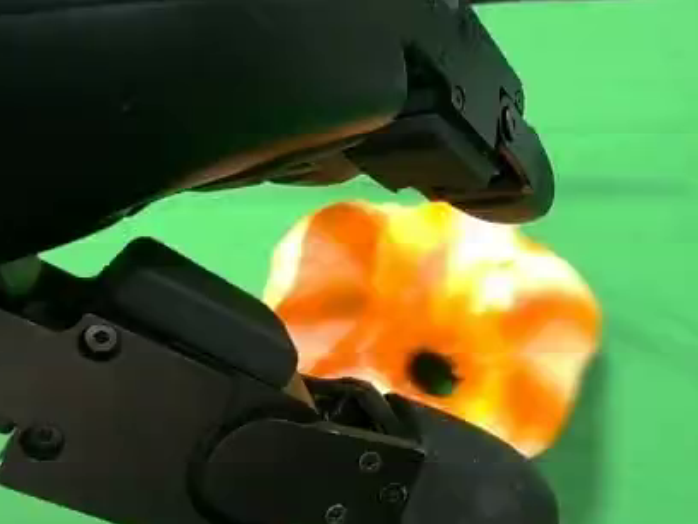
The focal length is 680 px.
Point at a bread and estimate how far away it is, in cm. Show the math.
Location: (435, 322)
Edge pixels: (274, 251), (588, 365)
Apparent size = sqrt((588 - 274)^2 + (365 - 251)^2) = 334 px
Actual size ≈ 10.4 cm
Depth = focal length * actual size / apparent size = 680 * 10.4 / 334 = 21.2 cm
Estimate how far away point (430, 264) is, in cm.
20.5
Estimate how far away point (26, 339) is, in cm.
7.4
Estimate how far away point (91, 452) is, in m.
0.079
